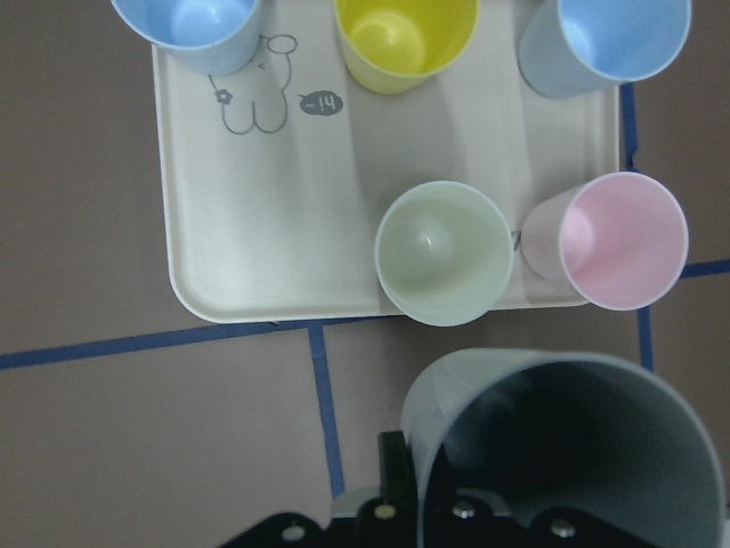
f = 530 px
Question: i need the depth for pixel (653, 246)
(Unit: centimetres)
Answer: about 31.1 cm

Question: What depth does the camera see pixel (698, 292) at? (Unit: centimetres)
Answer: about 39.2 cm

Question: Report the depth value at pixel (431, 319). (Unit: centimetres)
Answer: about 28.2 cm

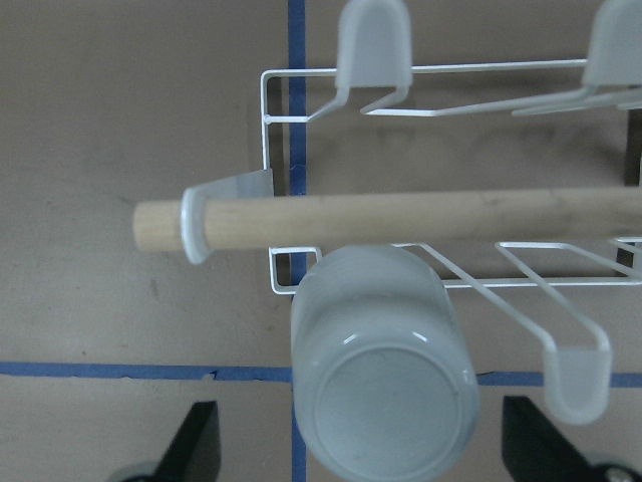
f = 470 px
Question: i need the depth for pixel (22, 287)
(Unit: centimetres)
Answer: about 30.5 cm

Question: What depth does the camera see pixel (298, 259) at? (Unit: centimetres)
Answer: about 29.7 cm

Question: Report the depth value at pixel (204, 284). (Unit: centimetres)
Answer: about 30.2 cm

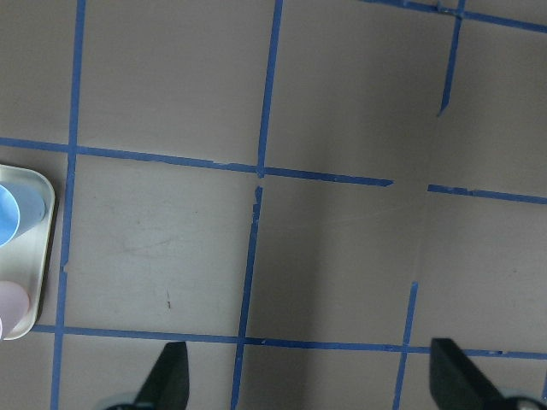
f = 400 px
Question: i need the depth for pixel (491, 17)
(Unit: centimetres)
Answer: about 53.6 cm

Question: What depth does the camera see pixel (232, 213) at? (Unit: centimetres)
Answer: about 52.9 cm

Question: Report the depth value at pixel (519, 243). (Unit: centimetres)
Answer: about 58.2 cm

